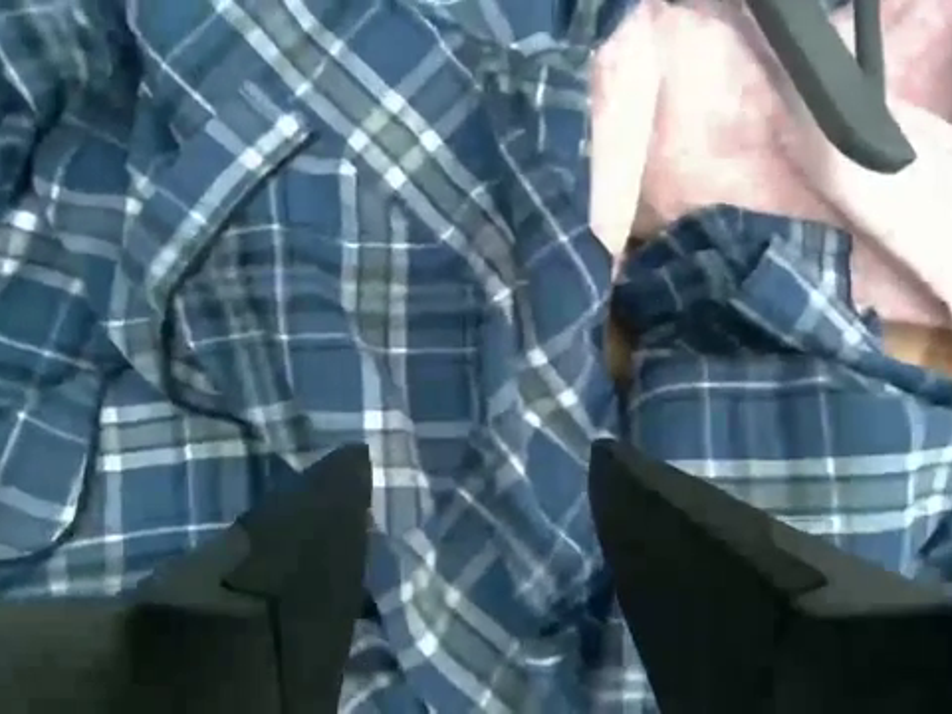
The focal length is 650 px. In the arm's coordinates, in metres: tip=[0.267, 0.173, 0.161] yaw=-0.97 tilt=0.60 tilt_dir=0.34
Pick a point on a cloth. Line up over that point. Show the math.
Cloth: pixel (951, 221)
Where the gripper would land: (409, 495)
Offset right in the picture ≈ 0.245 m
Offset up in the picture ≈ 0.119 m
Picture right, in the arm's axes = (cos(yaw), sin(yaw)) = (cos(-0.97), sin(-0.97)) = (0.565, -0.825)
Picture up, in the arm's axes = (-sin(yaw), cos(yaw)) = (0.825, 0.565)
Move = offset right · picture right + offset up · picture up = 0.245 · (0.565, -0.825) + 0.119 · (0.825, 0.565) = (0.237, -0.135) m
New position = tip + move = (0.267, 0.173) + (0.237, -0.135) = (0.504, 0.038) m
Length of the move = √(0.237² + (-0.135)²) = 0.273 m
Lined up already (within 0.02 m)? 0.273 ≥ 0.02, so no
